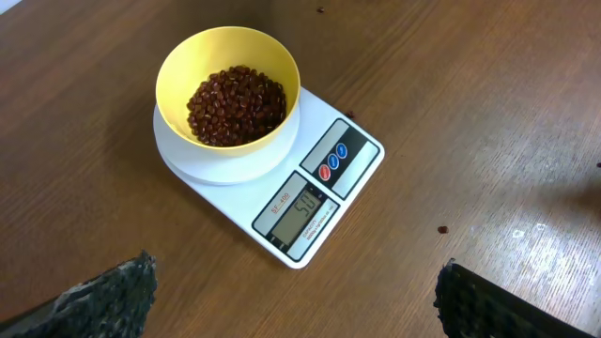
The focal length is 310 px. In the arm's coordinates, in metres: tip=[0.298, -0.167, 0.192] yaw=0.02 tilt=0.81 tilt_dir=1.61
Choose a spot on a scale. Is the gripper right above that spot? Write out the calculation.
Scale: at (285, 189)
Where the gripper would land: (302, 279)
Error right in the image ~ -0.017 m
Error up in the image ~ 0.081 m
Image right, in the arm's axes = (cos(yaw), sin(yaw)) = (cos(0.02), sin(0.02)) = (1.000, 0.020)
Image up, in the arm's axes = (-sin(yaw), cos(yaw)) = (-0.020, 1.000)
Move = error right * image right + error up * image up = -0.017 * (1.000, 0.020) + 0.081 * (-0.020, 1.000) = (-0.019, 0.081) m
Target = tip + move = (0.298, -0.167) + (-0.019, 0.081) = (0.279, -0.086) m
Distance to move = sqrt((-0.019)**2 + 0.081**2) = 0.083 m
Lined up (within 0.02 m)? 0.083 >= 0.02, so no
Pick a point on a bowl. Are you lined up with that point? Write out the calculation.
Bowl: at (223, 47)
Where the gripper would land: (302, 279)
Error right in the image ~ -0.076 m
Error up in the image ~ 0.205 m
Image right, in the arm's axes = (cos(yaw), sin(yaw)) = (cos(0.02), sin(0.02)) = (1.000, 0.020)
Image up, in the arm's axes = (-sin(yaw), cos(yaw)) = (-0.020, 1.000)
Move = error right * image right + error up * image up = -0.076 * (1.000, 0.020) + 0.205 * (-0.020, 1.000) = (-0.080, 0.203) m
Target = tip + move = (0.298, -0.167) + (-0.080, 0.203) = (0.218, 0.036) m
Distance to move = sqrt((-0.080)**2 + 0.203**2) = 0.218 m
Lined up (within 0.02 m)? 0.218 >= 0.02, so no
